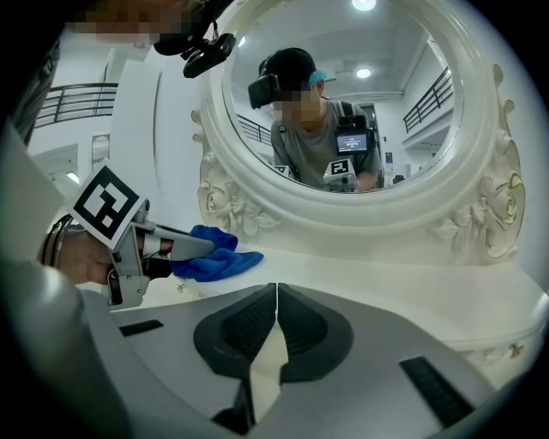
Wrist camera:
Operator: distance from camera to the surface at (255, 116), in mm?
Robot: 215 mm.
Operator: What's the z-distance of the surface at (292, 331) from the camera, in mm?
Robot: 78 mm.
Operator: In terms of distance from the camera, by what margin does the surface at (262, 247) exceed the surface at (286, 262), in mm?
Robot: 48 mm.
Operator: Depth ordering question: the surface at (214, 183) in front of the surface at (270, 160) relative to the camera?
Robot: No.
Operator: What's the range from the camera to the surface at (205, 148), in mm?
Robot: 243 mm.
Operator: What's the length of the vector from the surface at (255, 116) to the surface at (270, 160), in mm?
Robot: 112 mm.
